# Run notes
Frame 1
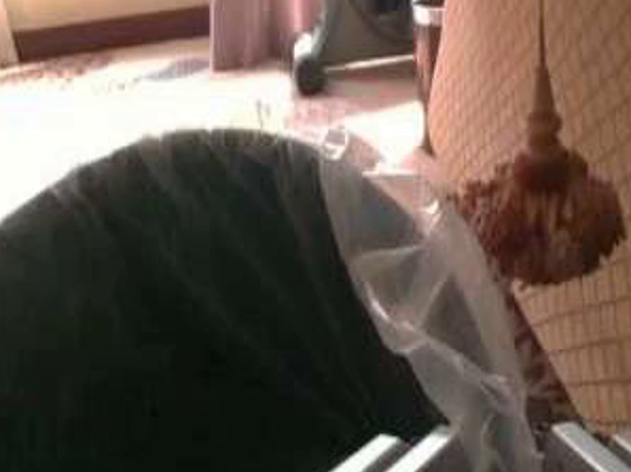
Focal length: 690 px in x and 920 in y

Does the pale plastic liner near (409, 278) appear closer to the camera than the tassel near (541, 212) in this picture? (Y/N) Y
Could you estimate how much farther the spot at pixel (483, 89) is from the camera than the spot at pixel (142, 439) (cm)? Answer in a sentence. The depth of the spot at pixel (483, 89) exceeds that of the spot at pixel (142, 439) by 76.4 centimetres.
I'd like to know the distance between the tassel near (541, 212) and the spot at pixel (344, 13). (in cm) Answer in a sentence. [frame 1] The segment joining the tassel near (541, 212) and the spot at pixel (344, 13) has a length of 178.0 centimetres.
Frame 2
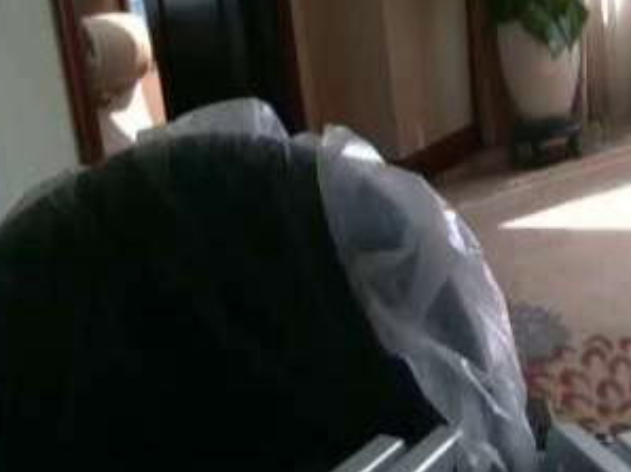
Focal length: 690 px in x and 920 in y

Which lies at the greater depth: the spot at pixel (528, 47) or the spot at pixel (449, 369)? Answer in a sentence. Ranking the spot at pixel (528, 47) and the spot at pixel (449, 369) by depth, the farther comes out as the spot at pixel (528, 47).
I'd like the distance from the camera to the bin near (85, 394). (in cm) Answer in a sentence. The bin near (85, 394) lies at roughly 19.3 centimetres from the camera.
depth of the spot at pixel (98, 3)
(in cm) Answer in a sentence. The depth of the spot at pixel (98, 3) is 413.0 centimetres.
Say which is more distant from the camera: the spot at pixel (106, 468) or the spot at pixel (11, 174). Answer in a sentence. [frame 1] For the spot at pixel (106, 468) versus the spot at pixel (11, 174), the deeper object is the spot at pixel (11, 174).
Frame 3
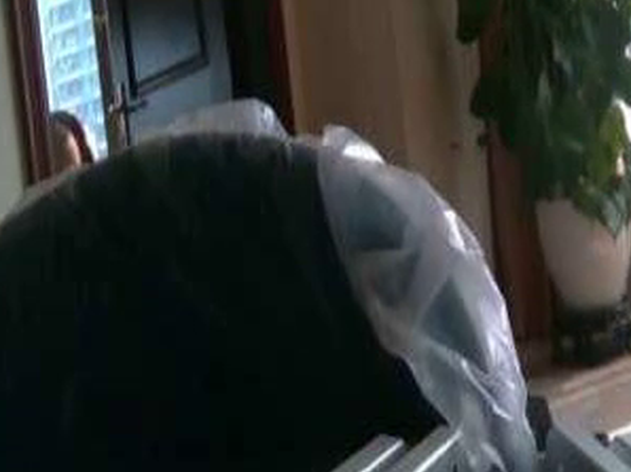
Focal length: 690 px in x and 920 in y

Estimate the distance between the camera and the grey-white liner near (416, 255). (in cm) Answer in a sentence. From where the picture was taken, the grey-white liner near (416, 255) is about 20.2 centimetres away.
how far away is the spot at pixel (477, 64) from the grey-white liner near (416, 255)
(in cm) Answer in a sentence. A string stretched from the grey-white liner near (416, 255) to the spot at pixel (477, 64) would measure 256.8 centimetres.
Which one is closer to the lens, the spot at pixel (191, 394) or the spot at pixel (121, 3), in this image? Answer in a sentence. Of the spot at pixel (191, 394) and the spot at pixel (121, 3), the shallower in depth is the spot at pixel (191, 394).
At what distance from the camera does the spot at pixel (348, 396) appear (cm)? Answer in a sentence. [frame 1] Looking through the camera, the spot at pixel (348, 396) is about 21.8 centimetres away.
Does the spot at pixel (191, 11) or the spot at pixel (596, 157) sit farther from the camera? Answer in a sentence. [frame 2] Out of the spot at pixel (191, 11) and the spot at pixel (596, 157), the one further from the camera is the spot at pixel (191, 11).
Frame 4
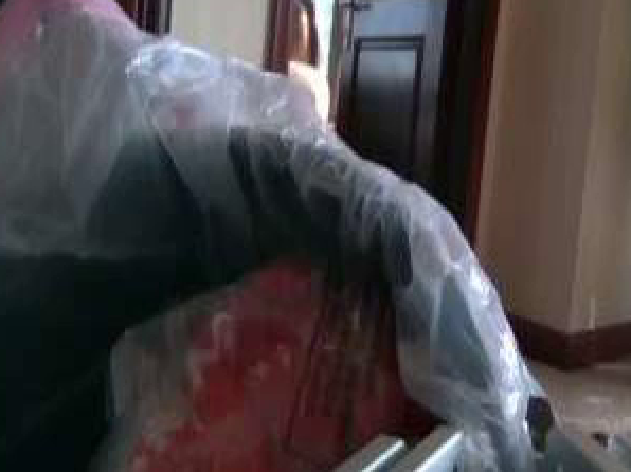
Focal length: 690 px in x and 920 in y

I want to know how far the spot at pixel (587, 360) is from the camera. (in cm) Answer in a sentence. From the viewpoint of this photo, the spot at pixel (587, 360) is 232.1 centimetres away.
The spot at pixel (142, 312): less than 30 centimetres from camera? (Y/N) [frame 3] Y
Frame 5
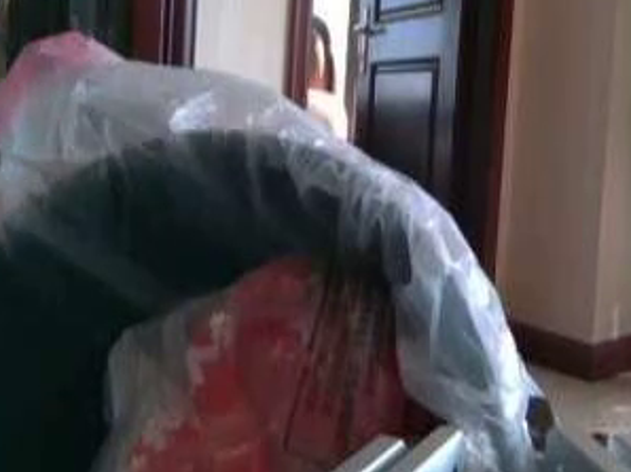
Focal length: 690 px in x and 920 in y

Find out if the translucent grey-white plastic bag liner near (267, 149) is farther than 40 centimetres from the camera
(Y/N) N
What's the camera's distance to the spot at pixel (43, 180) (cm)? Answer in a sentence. From the viewpoint of this photo, the spot at pixel (43, 180) is 21.8 centimetres away.
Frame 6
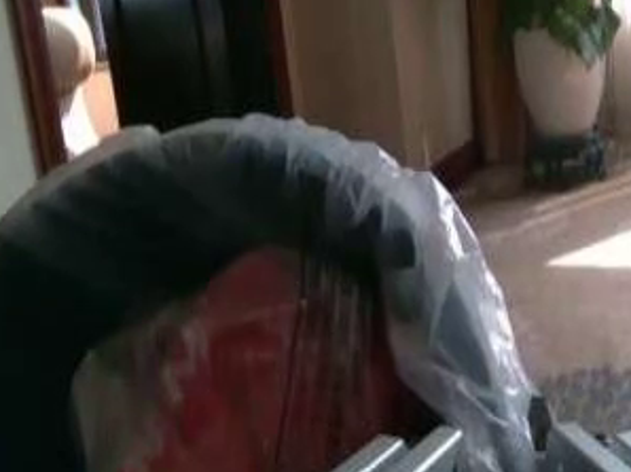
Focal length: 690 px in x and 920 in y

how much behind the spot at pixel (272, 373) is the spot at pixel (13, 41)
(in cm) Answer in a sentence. The spot at pixel (13, 41) sits deeper in the scene than the spot at pixel (272, 373), by 140.5 centimetres.
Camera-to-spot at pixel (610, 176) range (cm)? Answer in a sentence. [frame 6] The distance between the lens and the spot at pixel (610, 176) is 227.1 centimetres.
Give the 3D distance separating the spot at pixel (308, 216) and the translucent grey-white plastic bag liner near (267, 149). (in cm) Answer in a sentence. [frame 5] Taking depth into account, the spot at pixel (308, 216) and the translucent grey-white plastic bag liner near (267, 149) are 2.0 centimetres apart.
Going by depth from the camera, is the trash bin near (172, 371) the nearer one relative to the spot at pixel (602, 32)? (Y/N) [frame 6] Y
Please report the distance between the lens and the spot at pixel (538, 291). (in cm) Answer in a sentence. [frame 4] By my estimate, the spot at pixel (538, 291) is 233.3 centimetres from the camera.
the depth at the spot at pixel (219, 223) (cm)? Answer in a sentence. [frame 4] The scene depth at the spot at pixel (219, 223) is 22.2 centimetres.
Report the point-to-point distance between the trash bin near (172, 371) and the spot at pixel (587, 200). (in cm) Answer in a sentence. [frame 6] In the real scene, the trash bin near (172, 371) and the spot at pixel (587, 200) are separated by 210.7 centimetres, point to point.
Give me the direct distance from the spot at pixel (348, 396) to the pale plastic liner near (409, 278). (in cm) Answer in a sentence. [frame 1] The 3D distance between the spot at pixel (348, 396) and the pale plastic liner near (409, 278) comes to 3.5 centimetres.
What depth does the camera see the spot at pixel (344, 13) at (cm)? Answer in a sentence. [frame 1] Seen from the camera, the spot at pixel (344, 13) lies at a depth of 210.3 centimetres.
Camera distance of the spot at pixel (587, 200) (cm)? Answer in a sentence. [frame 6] The z-distance from the camera to the spot at pixel (587, 200) is 210.2 centimetres.
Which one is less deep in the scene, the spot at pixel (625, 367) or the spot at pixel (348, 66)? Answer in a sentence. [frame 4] From the camera's viewpoint, the closer of the spot at pixel (625, 367) and the spot at pixel (348, 66) is the spot at pixel (625, 367).
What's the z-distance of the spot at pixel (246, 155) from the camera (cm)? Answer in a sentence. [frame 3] The camera is separated from the spot at pixel (246, 155) by 21.0 centimetres.
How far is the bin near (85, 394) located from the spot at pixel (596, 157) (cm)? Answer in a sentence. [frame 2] Taking depth into account, the bin near (85, 394) and the spot at pixel (596, 157) are 253.0 centimetres apart.
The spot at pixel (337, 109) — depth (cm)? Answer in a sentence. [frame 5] The scene depth at the spot at pixel (337, 109) is 391.3 centimetres.
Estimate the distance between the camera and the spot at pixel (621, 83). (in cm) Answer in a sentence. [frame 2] The range from the camera to the spot at pixel (621, 83) is 292.3 centimetres.
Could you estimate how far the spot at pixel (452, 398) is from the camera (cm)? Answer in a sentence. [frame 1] Looking through the camera, the spot at pixel (452, 398) is about 19.1 centimetres away.
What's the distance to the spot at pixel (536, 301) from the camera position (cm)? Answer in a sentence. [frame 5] The camera is separated from the spot at pixel (536, 301) by 240.2 centimetres.
